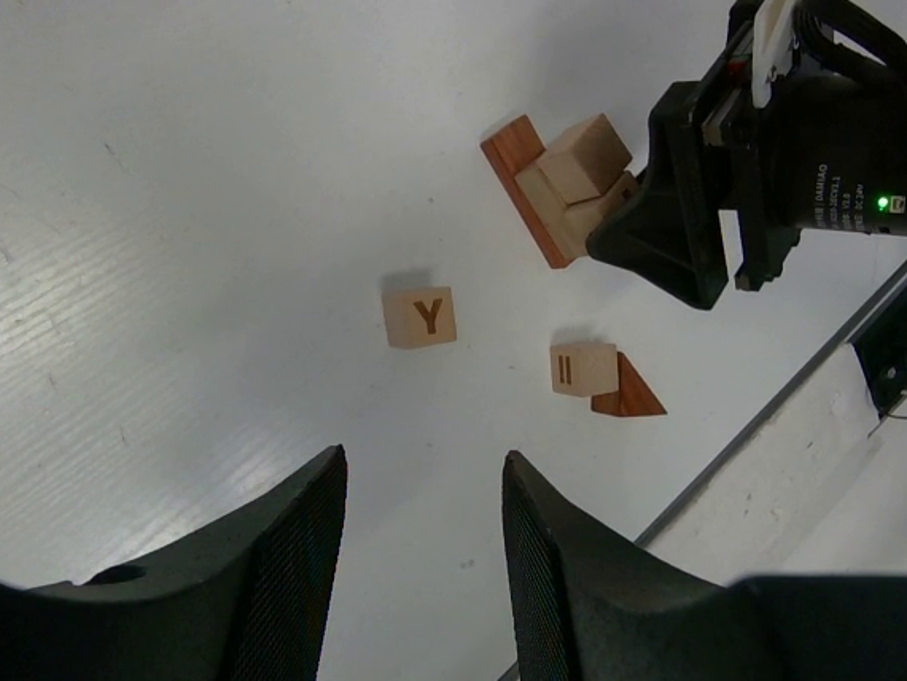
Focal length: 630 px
Looking at the reddish-brown wedge at pixel column 629, row 393, you'd find the gripper off to the left in this shot.
The correct sideways move for the gripper to avoid the tan cube at pixel column 583, row 369 is to the left.
